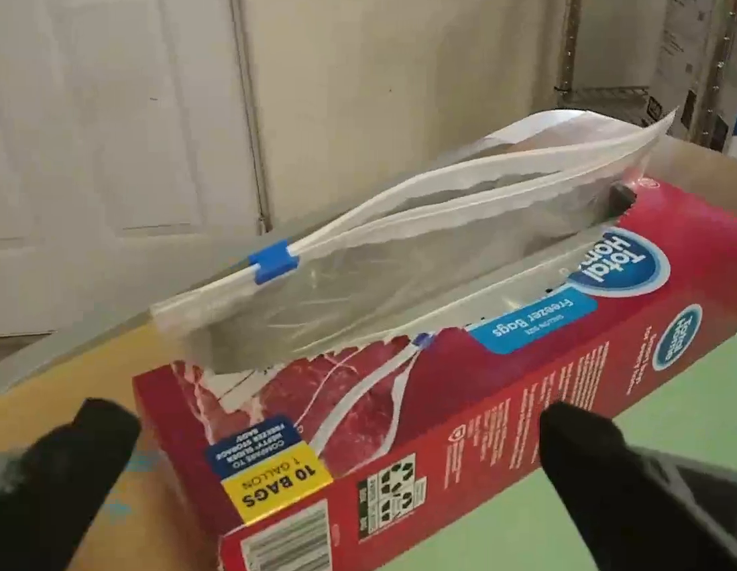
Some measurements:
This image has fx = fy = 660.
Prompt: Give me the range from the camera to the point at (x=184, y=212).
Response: 132.1 cm

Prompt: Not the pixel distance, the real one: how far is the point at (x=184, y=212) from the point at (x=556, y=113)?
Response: 92.2 cm

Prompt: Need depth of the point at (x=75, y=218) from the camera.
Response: 131.0 cm

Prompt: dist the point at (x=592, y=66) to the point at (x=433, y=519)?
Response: 109.2 cm

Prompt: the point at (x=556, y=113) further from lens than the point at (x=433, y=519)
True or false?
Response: True

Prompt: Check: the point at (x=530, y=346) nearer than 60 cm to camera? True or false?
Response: True

